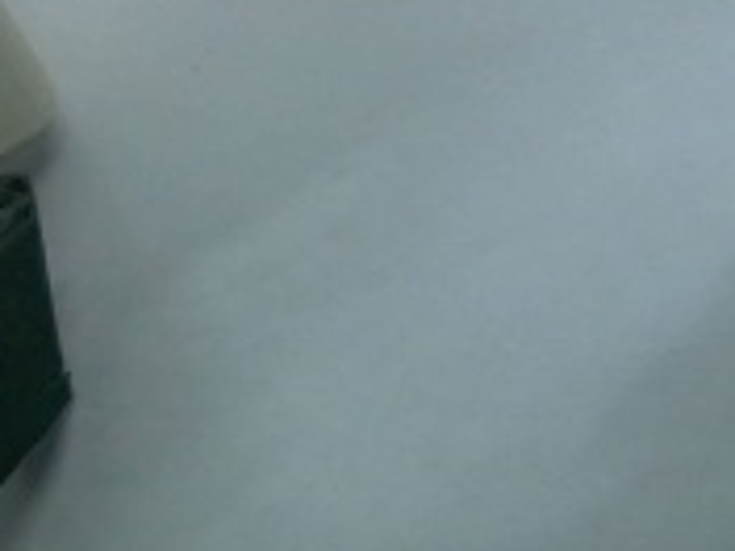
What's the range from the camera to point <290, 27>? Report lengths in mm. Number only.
114
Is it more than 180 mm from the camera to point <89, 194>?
no
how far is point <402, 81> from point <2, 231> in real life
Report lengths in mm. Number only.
52
